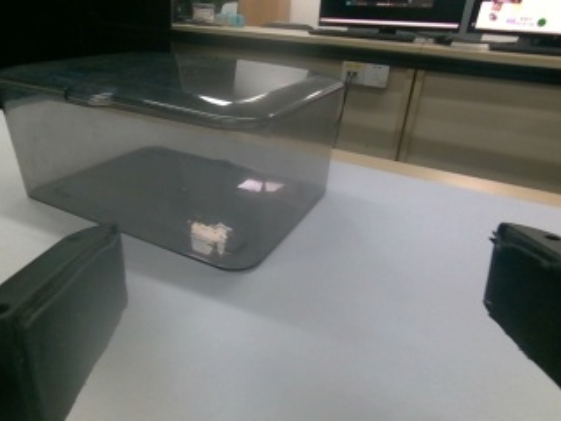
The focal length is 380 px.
Of the pair the surface at (381, 79) and the surface at (302, 314), the one farther out is the surface at (381, 79).
Of the pair the box at (172, 149) and the surface at (402, 85), the one farther out is the surface at (402, 85).
Of the pair the surface at (291, 55) and the surface at (83, 102), the one farther out is the surface at (291, 55).
